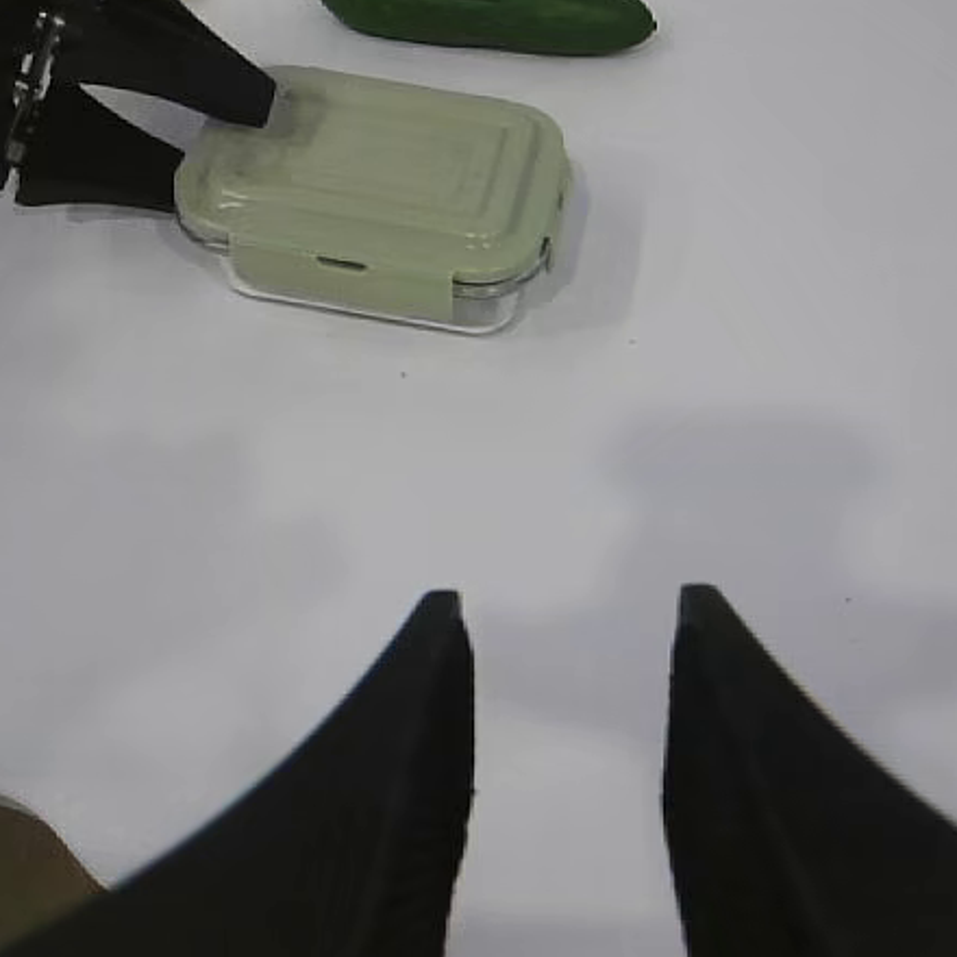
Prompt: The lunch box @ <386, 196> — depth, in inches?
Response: 16.4 in from the camera.

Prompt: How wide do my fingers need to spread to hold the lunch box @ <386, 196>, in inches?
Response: 4.1 in wide.

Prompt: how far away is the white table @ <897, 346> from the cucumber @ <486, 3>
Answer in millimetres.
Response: Around 267 mm.

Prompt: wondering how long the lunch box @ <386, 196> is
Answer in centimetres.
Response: I'd guess 15.0 cm.

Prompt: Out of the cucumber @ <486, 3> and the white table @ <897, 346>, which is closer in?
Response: The white table is closest.

